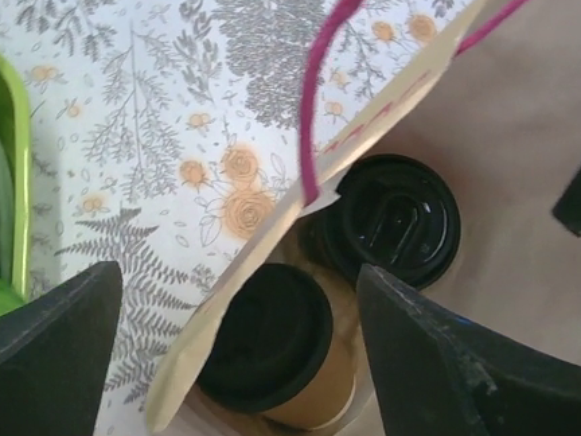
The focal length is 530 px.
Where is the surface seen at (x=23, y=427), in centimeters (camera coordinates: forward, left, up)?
(8.4, 4.4, -3.5)

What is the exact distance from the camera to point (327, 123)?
451mm

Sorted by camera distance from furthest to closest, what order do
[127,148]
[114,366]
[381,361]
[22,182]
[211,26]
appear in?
[211,26], [127,148], [114,366], [22,182], [381,361]

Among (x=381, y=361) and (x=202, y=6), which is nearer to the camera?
(x=381, y=361)

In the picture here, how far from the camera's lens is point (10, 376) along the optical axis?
79 mm

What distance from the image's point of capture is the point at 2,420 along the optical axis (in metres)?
0.076

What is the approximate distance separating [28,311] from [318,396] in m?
0.237

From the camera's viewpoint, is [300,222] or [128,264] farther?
[128,264]

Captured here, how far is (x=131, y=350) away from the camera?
1.228 feet

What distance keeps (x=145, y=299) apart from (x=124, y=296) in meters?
0.016

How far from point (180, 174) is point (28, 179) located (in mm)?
127

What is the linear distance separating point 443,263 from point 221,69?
0.794 feet

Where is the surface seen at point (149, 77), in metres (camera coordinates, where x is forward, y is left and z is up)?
(0.425, 0.116, 0.116)

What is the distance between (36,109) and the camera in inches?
15.62

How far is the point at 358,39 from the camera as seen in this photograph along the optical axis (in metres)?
0.477

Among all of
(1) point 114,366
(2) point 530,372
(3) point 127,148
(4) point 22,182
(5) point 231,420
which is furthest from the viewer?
(3) point 127,148

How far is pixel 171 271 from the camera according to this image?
39.4 cm

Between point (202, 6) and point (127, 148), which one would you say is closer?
point (127, 148)

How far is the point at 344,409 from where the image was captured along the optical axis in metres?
0.349

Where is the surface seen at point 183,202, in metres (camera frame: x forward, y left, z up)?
(0.408, 0.084, 0.012)

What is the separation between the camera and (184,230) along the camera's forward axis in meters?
0.403

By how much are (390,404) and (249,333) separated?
159mm

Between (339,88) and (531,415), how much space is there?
42.0cm
